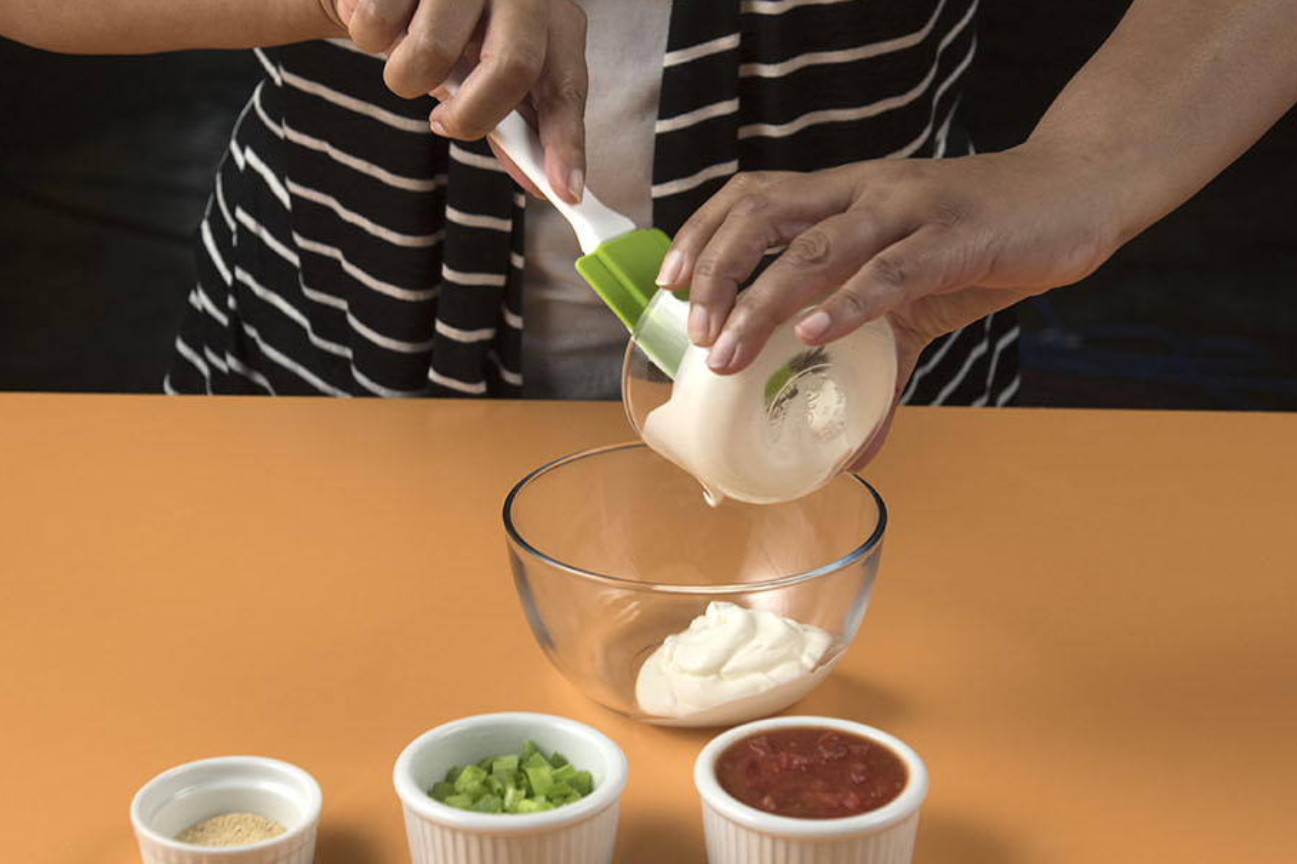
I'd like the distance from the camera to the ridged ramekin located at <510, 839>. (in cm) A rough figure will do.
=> 112 cm
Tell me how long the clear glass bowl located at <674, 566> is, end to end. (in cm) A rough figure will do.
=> 16 cm
